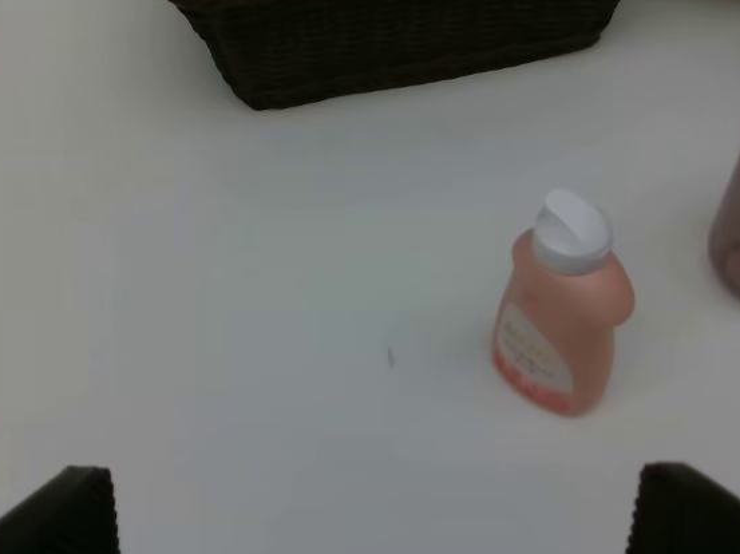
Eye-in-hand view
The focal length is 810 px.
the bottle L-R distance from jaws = right 8 cm
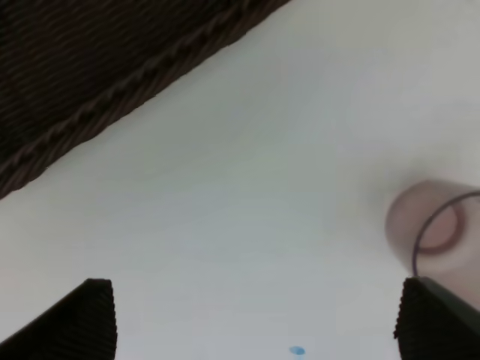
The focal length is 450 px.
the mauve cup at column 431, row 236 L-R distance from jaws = right 13 cm
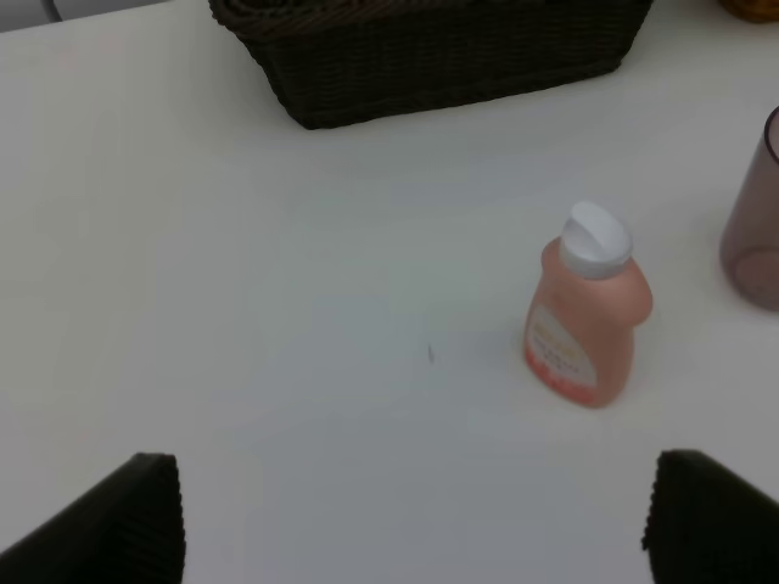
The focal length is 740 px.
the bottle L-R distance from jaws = right 8 cm
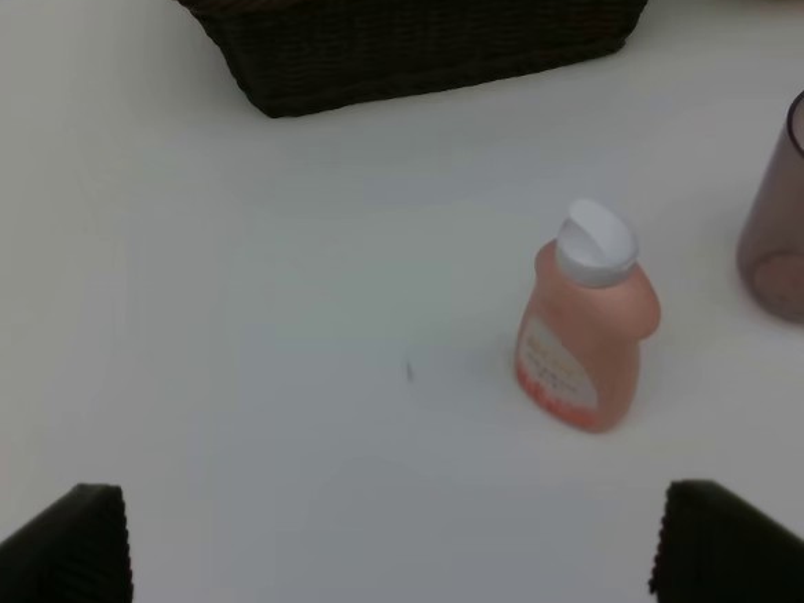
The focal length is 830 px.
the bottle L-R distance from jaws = right 8 cm
